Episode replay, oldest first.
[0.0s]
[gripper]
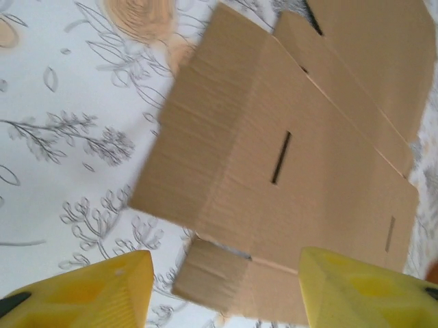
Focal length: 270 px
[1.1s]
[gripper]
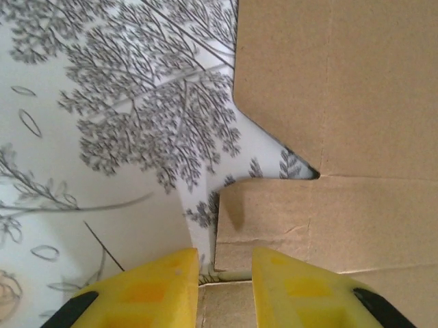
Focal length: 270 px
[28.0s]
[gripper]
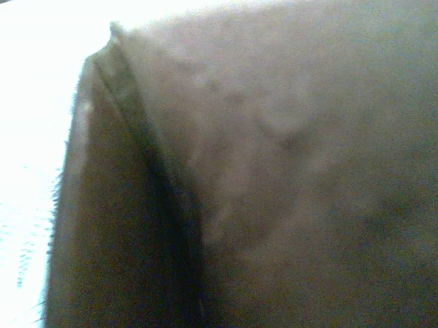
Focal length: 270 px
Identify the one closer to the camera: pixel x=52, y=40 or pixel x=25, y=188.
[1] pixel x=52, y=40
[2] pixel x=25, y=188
2

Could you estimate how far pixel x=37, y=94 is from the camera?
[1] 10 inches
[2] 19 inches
1

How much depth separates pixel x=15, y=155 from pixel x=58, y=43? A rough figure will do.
3 inches.

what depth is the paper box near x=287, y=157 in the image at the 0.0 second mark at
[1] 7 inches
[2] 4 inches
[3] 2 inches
1

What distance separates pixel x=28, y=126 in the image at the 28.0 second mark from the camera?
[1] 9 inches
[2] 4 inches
1

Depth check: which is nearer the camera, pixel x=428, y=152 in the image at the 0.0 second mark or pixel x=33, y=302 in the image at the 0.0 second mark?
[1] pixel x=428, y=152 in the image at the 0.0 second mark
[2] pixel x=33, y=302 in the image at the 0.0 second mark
2

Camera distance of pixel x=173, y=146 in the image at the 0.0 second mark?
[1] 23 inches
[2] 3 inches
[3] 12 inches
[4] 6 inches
4

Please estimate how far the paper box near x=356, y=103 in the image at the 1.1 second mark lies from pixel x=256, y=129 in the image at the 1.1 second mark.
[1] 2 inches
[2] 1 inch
1

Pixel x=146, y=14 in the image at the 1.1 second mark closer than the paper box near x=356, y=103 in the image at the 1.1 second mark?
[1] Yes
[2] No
1

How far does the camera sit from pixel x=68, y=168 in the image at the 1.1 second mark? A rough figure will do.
3 inches.

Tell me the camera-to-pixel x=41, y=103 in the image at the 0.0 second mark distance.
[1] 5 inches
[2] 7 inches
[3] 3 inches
1

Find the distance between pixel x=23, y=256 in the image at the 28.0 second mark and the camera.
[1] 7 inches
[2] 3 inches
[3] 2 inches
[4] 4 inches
1

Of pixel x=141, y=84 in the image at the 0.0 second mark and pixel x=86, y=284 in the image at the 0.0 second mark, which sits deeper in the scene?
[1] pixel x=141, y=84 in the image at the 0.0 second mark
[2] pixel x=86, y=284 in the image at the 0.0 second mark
1

